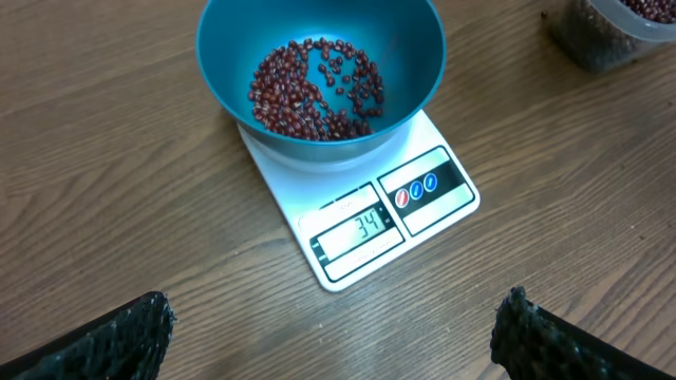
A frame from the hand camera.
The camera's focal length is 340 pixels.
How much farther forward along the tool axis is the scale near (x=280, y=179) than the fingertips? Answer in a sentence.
Moving straight along its axis, the tool tip reaches the level of the scale near (x=280, y=179) after 0.18 metres.
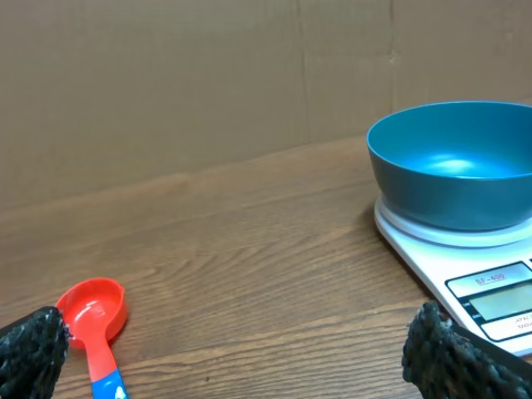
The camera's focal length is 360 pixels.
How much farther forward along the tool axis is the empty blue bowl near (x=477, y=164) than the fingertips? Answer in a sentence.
Moving straight along its axis, the tool tip reaches the level of the empty blue bowl near (x=477, y=164) after 0.28 metres.
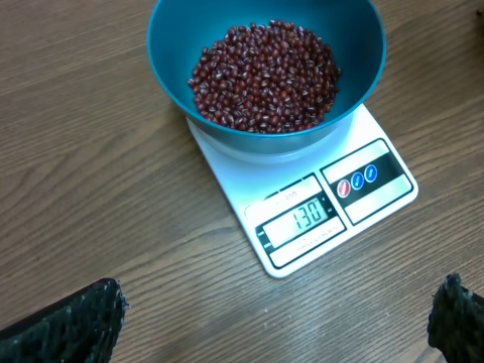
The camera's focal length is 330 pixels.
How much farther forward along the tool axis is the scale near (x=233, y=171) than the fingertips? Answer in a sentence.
Moving straight along its axis, the tool tip reaches the level of the scale near (x=233, y=171) after 0.18 metres.
